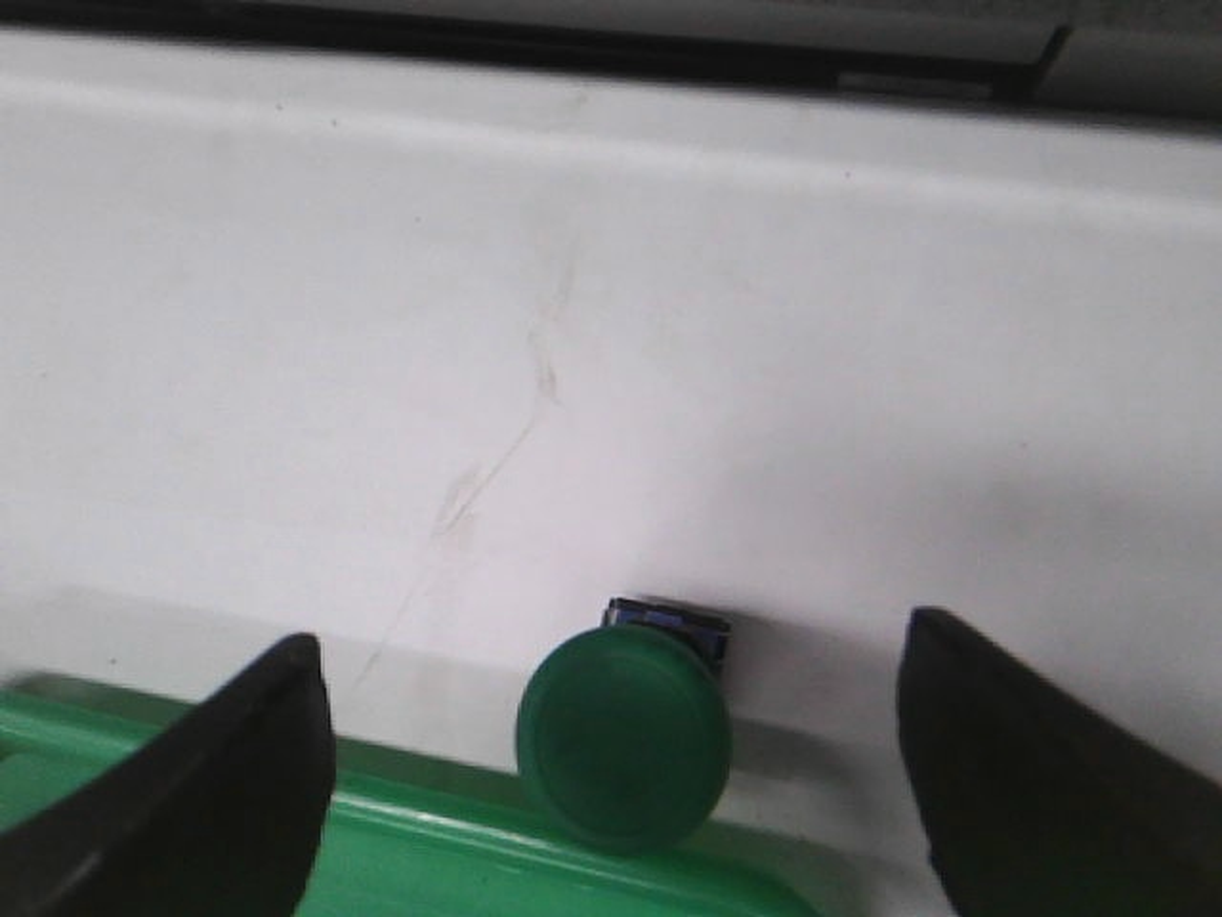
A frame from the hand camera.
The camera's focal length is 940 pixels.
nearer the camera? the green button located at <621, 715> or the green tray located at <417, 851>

the green button

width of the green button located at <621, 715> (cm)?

about 3.7 cm

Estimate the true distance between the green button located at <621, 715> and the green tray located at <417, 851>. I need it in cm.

about 10.5 cm

